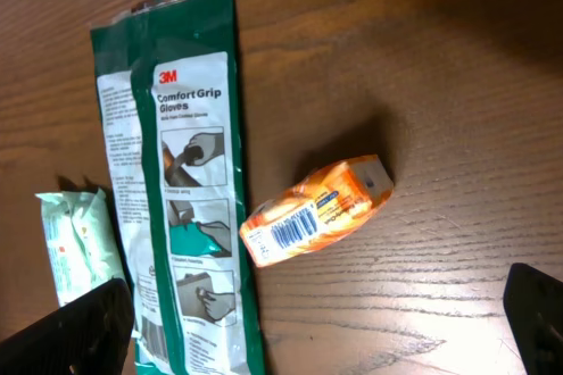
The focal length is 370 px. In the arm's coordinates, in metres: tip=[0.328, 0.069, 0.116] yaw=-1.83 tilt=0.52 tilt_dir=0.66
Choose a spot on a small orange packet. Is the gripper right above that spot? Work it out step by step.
Small orange packet: pixel (326, 206)
Where the gripper would land: (402, 205)
Offset right in the picture ≈ -0.025 m
Offset up in the picture ≈ 0.008 m
Picture right, in the arm's axes = (cos(yaw), sin(yaw)) = (cos(-1.83), sin(-1.83)) = (-0.256, -0.967)
Picture up, in the arm's axes = (-sin(yaw), cos(yaw)) = (0.967, -0.256)
Move = offset right · picture right + offset up · picture up = -0.025 · (-0.256, -0.967) + 0.008 · (0.967, -0.256) = (0.014, 0.022) m
New position = tip + move = (0.328, 0.069) + (0.014, 0.022) = (0.342, 0.091) m
Length of the move = √(0.014² + 0.022²) = 0.026 m
Lined up (within 0.02 m)? 0.026 ≥ 0.02, so no
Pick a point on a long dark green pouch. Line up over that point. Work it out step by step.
Long dark green pouch: pixel (165, 47)
Where the gripper would land: (402, 205)
Offset right in the picture ≈ -0.162 m
Offset up in the picture ≈ 0.098 m
Picture right, in the arm's axes = (cos(yaw), sin(yaw)) = (cos(-1.83), sin(-1.83)) = (-0.256, -0.967)
Picture up, in the arm's axes = (-sin(yaw), cos(yaw)) = (0.967, -0.256)
Move = offset right · picture right + offset up · picture up = -0.162 · (-0.256, -0.967) + 0.098 · (0.967, -0.256) = (0.136, 0.132) m
New position = tip + move = (0.328, 0.069) + (0.136, 0.132) = (0.464, 0.201) m
Length of the move = √(0.136² + 0.132²) = 0.190 m
Already lined up (within 0.02 m)? 0.190 ≥ 0.02, so no
